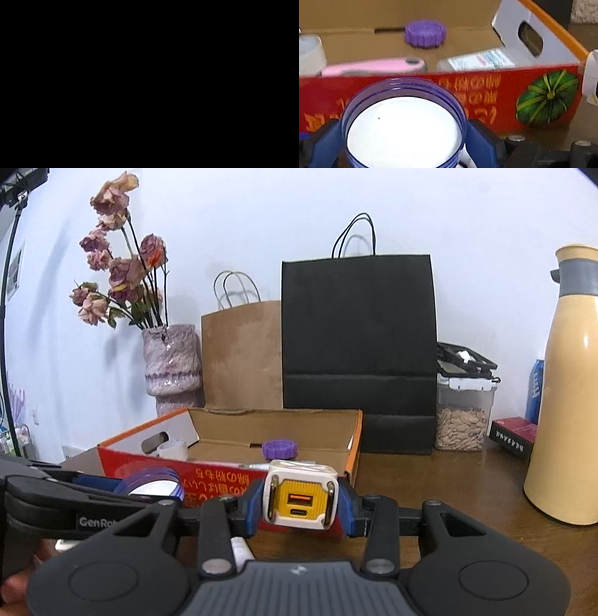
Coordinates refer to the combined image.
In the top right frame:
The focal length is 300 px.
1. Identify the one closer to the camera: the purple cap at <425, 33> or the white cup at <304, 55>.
the white cup
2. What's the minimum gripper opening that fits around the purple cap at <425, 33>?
about 5.3 centimeters
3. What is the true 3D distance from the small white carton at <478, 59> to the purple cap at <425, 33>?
about 12.1 centimeters
